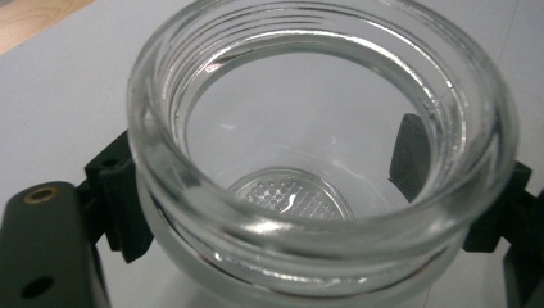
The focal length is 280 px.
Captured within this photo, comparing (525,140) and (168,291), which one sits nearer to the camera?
(168,291)

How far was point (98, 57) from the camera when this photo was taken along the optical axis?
196 mm

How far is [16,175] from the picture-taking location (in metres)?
0.148

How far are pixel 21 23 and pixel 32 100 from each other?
0.121 meters

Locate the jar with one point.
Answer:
(308, 128)

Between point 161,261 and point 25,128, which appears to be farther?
point 25,128

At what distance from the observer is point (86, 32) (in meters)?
0.209

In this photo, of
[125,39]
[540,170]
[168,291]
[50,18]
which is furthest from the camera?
[50,18]

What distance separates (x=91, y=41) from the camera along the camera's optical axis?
0.669 feet

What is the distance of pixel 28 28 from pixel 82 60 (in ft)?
0.313

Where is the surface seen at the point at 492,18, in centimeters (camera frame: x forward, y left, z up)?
(22.3, -17.8, 11.0)

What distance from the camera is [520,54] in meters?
0.201

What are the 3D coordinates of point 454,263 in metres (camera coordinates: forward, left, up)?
(0.127, -0.084, -0.050)

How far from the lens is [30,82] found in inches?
7.16

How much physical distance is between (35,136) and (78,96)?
3.4cm

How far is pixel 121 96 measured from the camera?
177mm

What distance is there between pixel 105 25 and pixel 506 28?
312mm

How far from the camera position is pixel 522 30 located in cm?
21.5
